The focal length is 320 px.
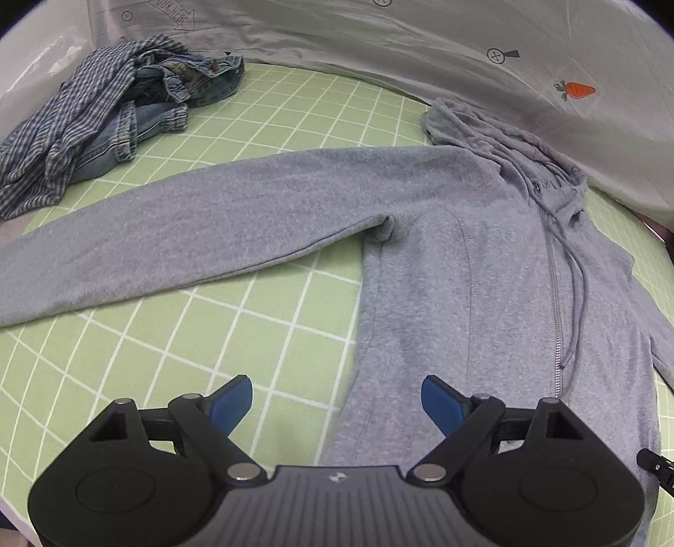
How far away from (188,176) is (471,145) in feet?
1.085

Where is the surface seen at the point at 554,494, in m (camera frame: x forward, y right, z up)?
(0.043, 0.044, -0.038)

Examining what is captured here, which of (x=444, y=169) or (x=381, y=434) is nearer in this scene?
(x=381, y=434)

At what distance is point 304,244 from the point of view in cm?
23.8

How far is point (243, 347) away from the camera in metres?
0.198

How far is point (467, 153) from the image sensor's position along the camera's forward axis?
29.4 cm

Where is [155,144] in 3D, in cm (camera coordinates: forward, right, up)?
(28.6, -21.2, 19.0)

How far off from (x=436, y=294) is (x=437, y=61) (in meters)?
0.406

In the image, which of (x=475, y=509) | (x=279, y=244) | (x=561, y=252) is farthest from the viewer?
(x=561, y=252)

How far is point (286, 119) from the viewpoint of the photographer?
13.02 inches

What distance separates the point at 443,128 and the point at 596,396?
36.5 centimetres

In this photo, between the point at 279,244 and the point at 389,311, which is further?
the point at 279,244

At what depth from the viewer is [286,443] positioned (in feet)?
0.571

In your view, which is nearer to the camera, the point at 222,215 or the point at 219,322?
the point at 219,322

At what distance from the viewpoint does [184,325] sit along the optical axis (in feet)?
0.647

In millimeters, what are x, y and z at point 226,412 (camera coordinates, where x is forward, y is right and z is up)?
(104, -40, -39)

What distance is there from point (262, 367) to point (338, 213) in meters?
0.146

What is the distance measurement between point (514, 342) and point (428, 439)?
0.389 feet

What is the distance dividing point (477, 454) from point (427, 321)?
0.142 meters

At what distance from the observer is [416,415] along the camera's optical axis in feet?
0.574

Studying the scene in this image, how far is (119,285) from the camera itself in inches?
7.91

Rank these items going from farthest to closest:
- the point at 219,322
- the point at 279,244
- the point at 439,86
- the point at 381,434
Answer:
the point at 439,86 → the point at 279,244 → the point at 219,322 → the point at 381,434

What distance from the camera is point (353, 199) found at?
0.273m
